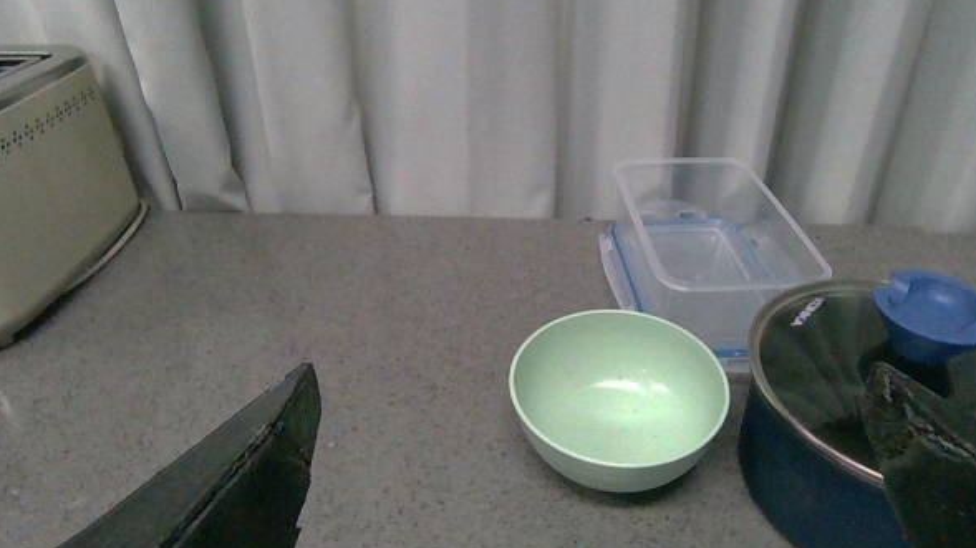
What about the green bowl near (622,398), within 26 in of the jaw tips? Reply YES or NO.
YES
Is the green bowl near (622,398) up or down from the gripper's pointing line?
down
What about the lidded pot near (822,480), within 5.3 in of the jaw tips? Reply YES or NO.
NO
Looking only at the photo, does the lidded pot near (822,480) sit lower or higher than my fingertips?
lower
